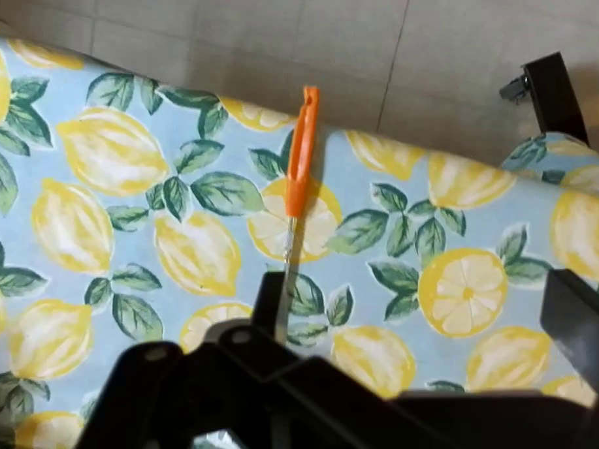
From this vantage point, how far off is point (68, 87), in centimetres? The depth is 39.7 cm.
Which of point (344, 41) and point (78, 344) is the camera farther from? Point (344, 41), by depth.
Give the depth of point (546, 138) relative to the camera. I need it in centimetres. It's 66.6 cm away.
